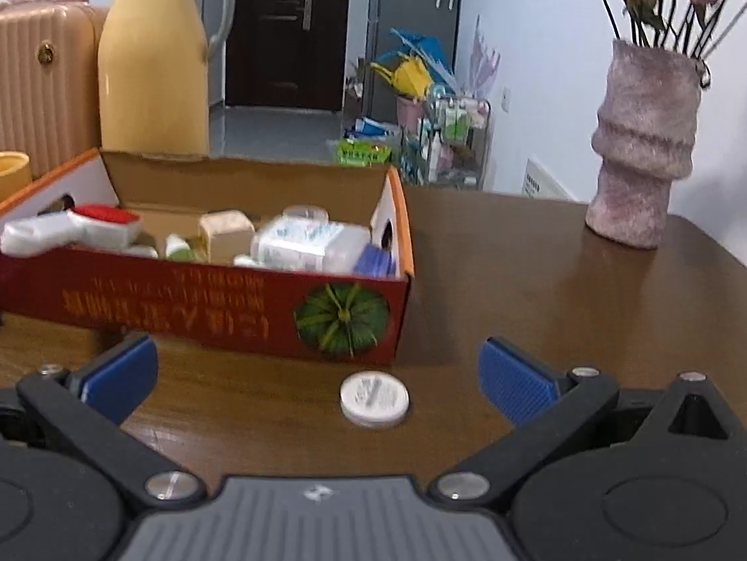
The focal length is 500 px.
If the white round lid and the pink vase are sorted by x with reverse=True, which ends up last, the white round lid or the pink vase?
Answer: the white round lid
Slicing the image top to bottom at a point between the pink vase and the white round lid, would the pink vase be in the right or left half?
Answer: right
Compared with the spot now at the image centre, does the red box @ [199, 309] slip out of the picture earlier or later when the camera turns left?
Answer: later
Someone says the pink vase is farther from the camera than the white round lid. Are they right?
Answer: yes
If something moved straight from the lens to each object at the same pace, which trip, to the pink vase or the white round lid, would be quicker?
Answer: the white round lid
